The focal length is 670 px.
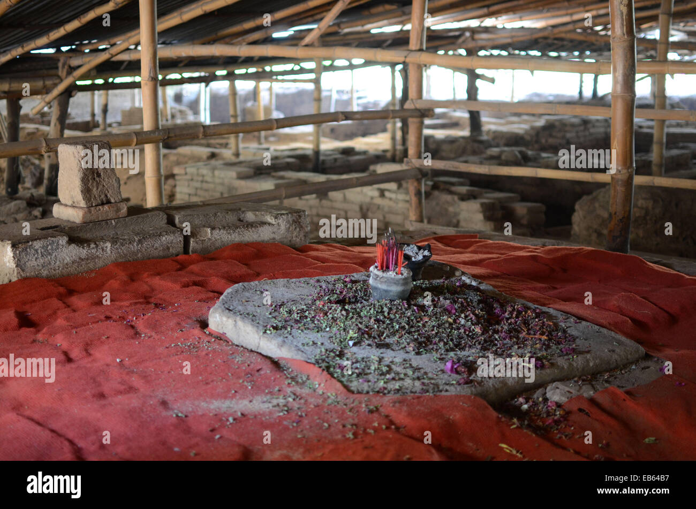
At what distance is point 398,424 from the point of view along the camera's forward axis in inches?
92.0

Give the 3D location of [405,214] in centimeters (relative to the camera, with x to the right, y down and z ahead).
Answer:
(77, -54, 912)

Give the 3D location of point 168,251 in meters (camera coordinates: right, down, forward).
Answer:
(-1.23, -0.02, 4.62)

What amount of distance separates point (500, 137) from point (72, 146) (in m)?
11.5

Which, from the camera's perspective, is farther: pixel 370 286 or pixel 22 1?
pixel 22 1

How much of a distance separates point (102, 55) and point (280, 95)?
2012cm

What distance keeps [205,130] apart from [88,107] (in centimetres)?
1688

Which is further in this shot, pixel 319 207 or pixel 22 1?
pixel 319 207

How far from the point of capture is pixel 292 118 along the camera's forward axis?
19.5 feet

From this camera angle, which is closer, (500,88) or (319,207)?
(319,207)

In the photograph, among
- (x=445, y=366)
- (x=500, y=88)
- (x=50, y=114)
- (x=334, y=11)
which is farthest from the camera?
(x=500, y=88)

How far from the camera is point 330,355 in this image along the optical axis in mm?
2840

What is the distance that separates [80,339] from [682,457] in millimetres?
2573

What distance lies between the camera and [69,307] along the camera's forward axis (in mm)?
3623

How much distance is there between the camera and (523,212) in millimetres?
8805

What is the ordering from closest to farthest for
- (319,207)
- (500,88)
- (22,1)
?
(22,1)
(319,207)
(500,88)

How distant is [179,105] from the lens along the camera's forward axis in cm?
2389

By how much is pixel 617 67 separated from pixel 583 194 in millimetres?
5809

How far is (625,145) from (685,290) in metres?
1.42

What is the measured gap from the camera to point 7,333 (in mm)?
3260

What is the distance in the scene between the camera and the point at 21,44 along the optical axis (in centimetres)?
761

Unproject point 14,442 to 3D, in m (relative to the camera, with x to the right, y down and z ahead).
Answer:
(-1.12, 0.63, 2.25)

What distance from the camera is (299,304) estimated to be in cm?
340
